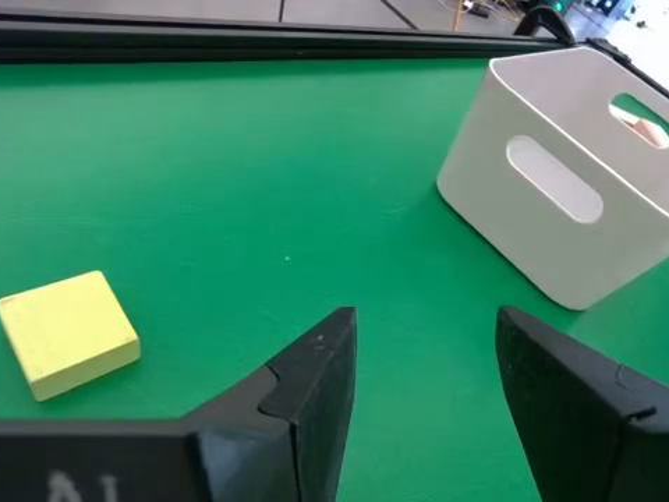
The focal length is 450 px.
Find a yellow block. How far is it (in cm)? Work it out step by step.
Pixel: (67, 332)
Edges: (49, 284), (91, 380)
Apparent size = sqrt((91 - 49)**2 + (380 - 284)**2) = 105 px
Actual size ~ 3.3 cm
Depth = focal length * actual size / apparent size = 450 * 3.3 / 105 = 14.1 cm
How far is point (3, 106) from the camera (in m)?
0.203
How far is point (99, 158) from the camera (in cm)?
20.5
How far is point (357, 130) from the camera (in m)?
0.307
